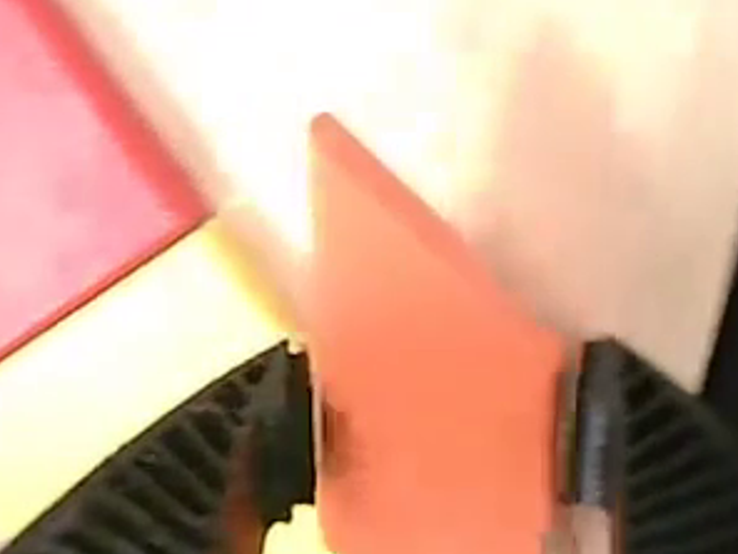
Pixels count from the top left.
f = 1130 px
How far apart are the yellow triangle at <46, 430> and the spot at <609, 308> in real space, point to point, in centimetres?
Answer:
7.6 centimetres
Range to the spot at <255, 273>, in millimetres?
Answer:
145 millimetres
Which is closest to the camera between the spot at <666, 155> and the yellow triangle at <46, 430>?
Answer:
the spot at <666, 155>
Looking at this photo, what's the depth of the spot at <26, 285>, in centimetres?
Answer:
14.5 centimetres
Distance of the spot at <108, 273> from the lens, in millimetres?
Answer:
143 millimetres
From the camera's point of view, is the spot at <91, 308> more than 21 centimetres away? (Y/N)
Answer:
N
